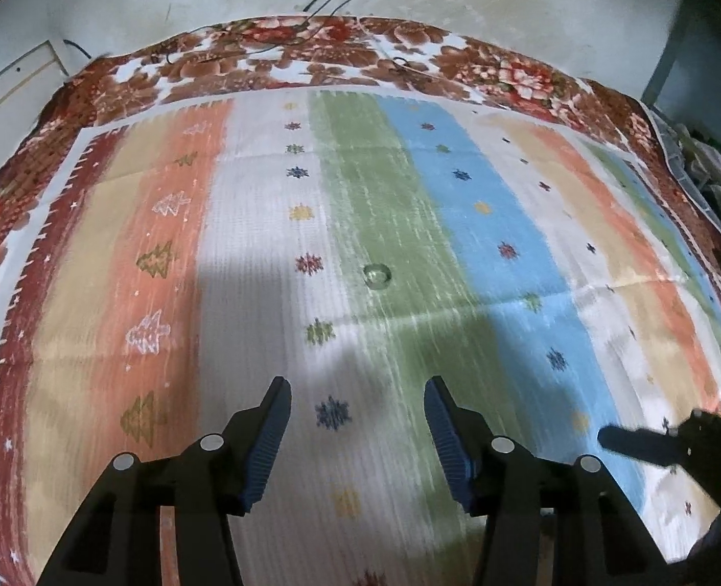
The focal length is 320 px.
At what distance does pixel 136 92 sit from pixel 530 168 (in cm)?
74.2

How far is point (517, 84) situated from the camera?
607mm

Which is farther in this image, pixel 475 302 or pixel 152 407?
pixel 475 302

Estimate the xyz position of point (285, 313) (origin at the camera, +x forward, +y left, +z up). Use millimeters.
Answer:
(221, 54, -15)

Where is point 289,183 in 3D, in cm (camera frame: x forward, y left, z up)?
(29.8, 7.1, 11.1)

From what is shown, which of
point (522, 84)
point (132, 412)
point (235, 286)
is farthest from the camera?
point (522, 84)

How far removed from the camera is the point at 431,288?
25.0 cm

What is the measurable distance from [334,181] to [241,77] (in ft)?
1.24

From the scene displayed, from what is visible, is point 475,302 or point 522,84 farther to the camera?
point 522,84

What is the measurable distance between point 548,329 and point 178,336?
0.30 metres

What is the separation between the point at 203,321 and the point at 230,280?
1.55 inches

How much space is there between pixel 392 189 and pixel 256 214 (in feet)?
0.46

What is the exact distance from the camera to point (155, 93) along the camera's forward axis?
419mm

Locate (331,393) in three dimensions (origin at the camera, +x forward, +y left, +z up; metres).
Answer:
(0.193, 0.018, -0.064)

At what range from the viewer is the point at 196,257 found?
9.31 inches

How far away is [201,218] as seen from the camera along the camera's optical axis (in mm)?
259

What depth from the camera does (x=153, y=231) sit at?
247 mm

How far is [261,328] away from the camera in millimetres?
212

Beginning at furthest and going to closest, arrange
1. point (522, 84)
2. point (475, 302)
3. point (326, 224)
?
point (522, 84) > point (326, 224) > point (475, 302)

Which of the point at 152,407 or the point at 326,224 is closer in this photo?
the point at 152,407

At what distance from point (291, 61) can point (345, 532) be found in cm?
72.5

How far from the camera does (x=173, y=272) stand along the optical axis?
0.741 ft

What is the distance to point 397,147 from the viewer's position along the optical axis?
36.1cm
